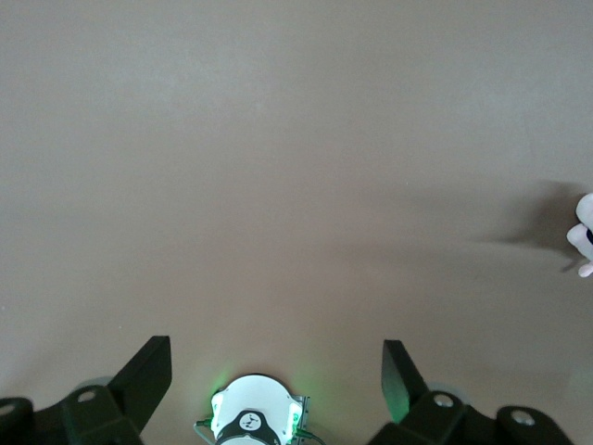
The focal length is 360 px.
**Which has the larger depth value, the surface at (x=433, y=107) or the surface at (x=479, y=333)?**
the surface at (x=479, y=333)

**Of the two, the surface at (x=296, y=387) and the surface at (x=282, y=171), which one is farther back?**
the surface at (x=296, y=387)

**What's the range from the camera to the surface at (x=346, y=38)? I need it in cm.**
53.6 centimetres

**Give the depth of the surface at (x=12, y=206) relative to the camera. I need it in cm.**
63.0 centimetres

